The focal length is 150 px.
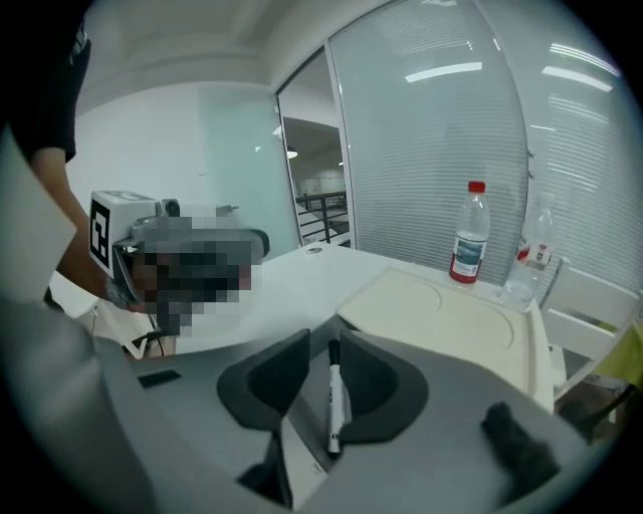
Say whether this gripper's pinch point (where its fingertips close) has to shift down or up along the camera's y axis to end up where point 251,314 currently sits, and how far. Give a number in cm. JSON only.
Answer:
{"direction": "down", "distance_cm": 7.8}

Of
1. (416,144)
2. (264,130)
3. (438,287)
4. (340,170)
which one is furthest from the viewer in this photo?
(340,170)

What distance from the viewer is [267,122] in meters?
1.35

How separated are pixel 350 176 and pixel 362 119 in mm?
419

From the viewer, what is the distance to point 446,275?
13.08 inches

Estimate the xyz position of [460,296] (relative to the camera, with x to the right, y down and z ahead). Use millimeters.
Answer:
(195, 57, 167)

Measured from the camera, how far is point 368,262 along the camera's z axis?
469 mm

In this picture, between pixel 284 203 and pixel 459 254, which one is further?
pixel 284 203

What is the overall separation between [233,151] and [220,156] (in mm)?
146

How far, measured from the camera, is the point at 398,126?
683mm

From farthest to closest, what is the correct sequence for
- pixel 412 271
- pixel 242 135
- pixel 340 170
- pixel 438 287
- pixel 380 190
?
pixel 340 170 → pixel 242 135 → pixel 380 190 → pixel 412 271 → pixel 438 287

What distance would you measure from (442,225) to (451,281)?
2.172 feet

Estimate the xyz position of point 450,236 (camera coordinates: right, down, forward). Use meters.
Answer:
(0.731, -0.116, 0.714)

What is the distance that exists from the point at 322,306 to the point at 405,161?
948 millimetres

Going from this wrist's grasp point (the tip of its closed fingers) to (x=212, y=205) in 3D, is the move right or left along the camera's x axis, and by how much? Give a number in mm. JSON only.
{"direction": "left", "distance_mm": 1063}

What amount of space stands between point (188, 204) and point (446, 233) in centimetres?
204.6

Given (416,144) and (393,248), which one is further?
(393,248)

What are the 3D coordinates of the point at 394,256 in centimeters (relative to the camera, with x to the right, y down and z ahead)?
(52.6, -0.1, 105.4)

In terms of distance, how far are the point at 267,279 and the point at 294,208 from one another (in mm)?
1601

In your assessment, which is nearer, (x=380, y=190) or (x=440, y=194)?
(x=440, y=194)

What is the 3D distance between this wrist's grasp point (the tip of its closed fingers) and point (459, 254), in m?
0.31

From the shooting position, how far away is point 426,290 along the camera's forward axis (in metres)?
0.19

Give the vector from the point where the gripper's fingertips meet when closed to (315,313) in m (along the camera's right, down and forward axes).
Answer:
(-0.007, 0.064, 0.191)

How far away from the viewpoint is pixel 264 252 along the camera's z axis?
12.5 centimetres

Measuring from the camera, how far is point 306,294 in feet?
1.19

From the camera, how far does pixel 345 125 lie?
0.92 metres

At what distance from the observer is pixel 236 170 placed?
1.31 m
